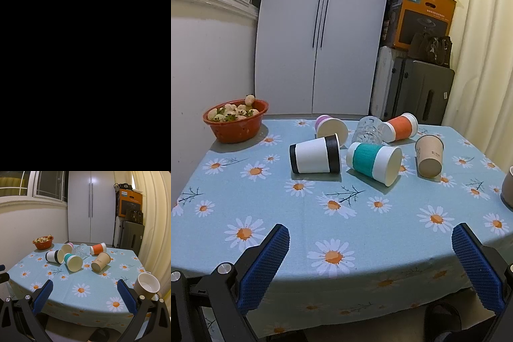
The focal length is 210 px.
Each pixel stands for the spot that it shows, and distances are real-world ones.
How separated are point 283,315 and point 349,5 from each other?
6.005ft

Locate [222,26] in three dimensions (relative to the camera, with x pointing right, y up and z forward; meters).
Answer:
(-0.678, 0.753, 0.761)

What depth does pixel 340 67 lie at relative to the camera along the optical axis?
5.110 ft

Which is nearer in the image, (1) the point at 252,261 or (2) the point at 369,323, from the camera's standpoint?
(1) the point at 252,261

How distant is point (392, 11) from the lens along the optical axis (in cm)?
121.8

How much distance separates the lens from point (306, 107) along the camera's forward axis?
172.6 centimetres

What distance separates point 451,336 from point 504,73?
126.4cm

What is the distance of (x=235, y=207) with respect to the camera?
0.308m

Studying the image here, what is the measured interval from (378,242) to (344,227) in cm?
5.5

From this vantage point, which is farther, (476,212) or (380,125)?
(380,125)

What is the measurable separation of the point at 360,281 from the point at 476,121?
1254 mm

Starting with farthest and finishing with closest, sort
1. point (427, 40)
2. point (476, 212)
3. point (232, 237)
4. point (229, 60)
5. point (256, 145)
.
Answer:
point (427, 40) > point (229, 60) > point (256, 145) > point (476, 212) > point (232, 237)

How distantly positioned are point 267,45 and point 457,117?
156.3cm

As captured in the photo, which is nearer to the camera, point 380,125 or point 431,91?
point 380,125

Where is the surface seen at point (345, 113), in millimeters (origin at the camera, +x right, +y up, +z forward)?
(24, 514, 1809)

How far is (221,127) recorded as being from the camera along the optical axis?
1.388 ft

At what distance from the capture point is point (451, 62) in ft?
3.916

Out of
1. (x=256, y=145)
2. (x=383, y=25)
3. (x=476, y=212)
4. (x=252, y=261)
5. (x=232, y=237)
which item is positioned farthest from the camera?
(x=383, y=25)

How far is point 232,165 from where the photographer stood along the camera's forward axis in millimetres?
404

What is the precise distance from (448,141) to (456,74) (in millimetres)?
905

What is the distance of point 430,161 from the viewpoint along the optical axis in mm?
392

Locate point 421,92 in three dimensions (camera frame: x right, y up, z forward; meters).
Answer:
(0.519, 0.525, 1.233)

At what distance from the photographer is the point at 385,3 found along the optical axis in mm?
1246
